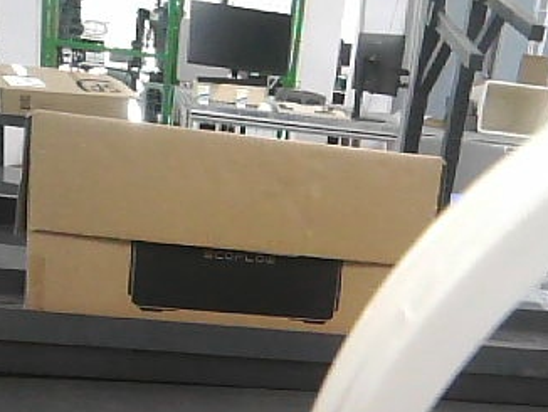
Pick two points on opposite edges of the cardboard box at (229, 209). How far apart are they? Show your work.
True size ≈ 21.3 cm
Edges: (216, 323), (238, 134)
Apparent size = sqrt((238 - 216)^2 + (323 - 134)^2) = 190 px
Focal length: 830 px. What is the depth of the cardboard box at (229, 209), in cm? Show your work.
Depth = focal length * true size / apparent size = 830 * 21.3 / 190 = 93.0 cm
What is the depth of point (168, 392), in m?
0.931
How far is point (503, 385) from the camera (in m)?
1.008
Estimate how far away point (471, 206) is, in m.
0.088
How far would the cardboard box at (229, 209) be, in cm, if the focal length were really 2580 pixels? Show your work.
Depth = focal length * true size / apparent size = 2580 * 21.3 / 190 = 289.2 cm
